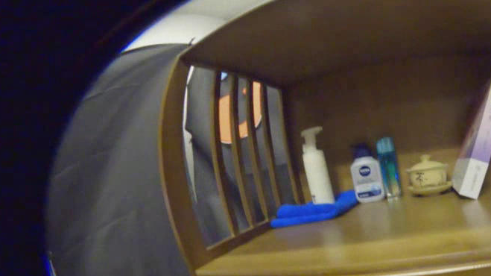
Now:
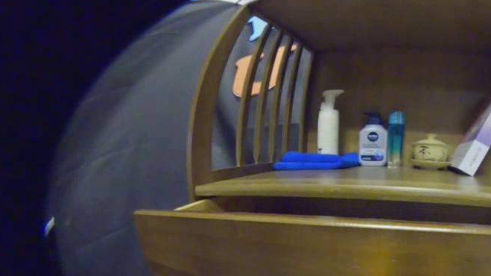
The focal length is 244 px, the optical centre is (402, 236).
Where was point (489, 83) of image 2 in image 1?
[472, 84]
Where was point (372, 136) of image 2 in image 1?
[364, 170]
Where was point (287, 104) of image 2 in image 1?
[267, 148]
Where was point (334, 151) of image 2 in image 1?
[328, 195]
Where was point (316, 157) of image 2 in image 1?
[310, 208]
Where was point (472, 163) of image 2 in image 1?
[474, 185]
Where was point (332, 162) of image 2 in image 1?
[328, 212]
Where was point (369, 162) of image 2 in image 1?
[368, 198]
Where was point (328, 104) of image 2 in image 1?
[309, 145]
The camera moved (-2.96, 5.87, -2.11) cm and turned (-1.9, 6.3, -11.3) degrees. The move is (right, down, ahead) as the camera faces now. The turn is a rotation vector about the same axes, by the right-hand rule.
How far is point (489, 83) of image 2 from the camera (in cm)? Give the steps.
Match in image 1: (472, 84)
Lens distortion: too large to triangulate
Depth ~ 43.5 cm
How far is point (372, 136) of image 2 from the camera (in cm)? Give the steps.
Match in image 1: (364, 170)
Lens distortion: too large to triangulate
Depth ~ 46.7 cm
